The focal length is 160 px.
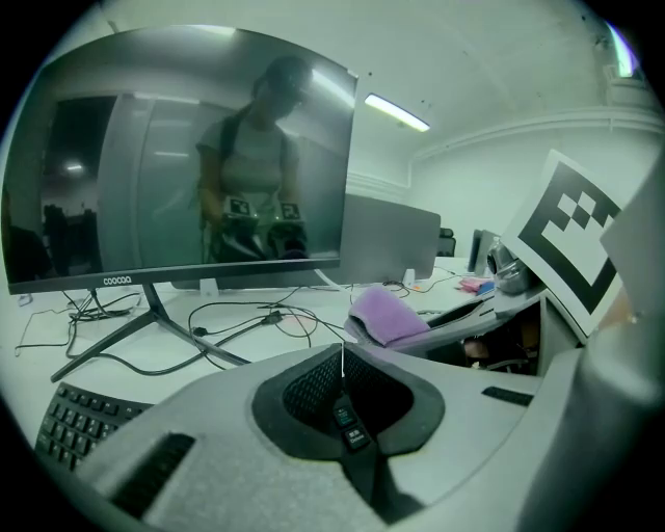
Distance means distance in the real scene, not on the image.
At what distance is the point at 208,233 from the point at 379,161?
12.415 feet

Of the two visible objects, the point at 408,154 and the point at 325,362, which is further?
the point at 408,154

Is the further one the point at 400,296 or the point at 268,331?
the point at 400,296

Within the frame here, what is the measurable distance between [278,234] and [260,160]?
9.5cm

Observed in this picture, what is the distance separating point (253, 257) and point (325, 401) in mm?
171

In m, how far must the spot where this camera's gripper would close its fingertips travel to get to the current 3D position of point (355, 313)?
0.023

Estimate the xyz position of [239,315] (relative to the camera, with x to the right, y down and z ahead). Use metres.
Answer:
(-0.177, 0.090, 0.247)

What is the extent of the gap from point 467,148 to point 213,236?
3818 mm

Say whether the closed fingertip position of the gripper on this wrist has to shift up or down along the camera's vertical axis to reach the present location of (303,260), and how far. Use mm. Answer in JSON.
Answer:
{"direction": "up", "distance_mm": 61}

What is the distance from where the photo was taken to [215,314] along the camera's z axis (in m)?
0.237

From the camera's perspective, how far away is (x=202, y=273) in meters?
0.148

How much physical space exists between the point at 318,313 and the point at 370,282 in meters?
0.212

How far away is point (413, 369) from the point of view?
6.5cm

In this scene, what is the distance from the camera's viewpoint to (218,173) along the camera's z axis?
13.5 centimetres

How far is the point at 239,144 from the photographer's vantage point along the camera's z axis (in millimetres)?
137

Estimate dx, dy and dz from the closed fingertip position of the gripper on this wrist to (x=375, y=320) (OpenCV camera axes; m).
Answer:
(0.024, -0.006, 0.019)

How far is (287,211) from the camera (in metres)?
0.193

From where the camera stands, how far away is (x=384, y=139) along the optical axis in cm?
285.6

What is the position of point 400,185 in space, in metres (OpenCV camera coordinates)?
(1.427, -1.844, 3.267)

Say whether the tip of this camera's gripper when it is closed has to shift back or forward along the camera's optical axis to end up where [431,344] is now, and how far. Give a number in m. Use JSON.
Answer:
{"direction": "back", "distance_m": 0.025}

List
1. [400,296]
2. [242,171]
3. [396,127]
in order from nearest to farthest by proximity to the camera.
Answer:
1. [242,171]
2. [400,296]
3. [396,127]

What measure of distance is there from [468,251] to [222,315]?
10.769ft

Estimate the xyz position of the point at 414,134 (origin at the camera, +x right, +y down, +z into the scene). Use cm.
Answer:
(161.0, -279.9, 259.4)

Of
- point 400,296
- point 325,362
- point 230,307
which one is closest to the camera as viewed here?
point 325,362

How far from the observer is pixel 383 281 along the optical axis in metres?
0.468

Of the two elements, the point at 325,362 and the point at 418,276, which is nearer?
the point at 325,362

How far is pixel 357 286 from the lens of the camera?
17.40 inches
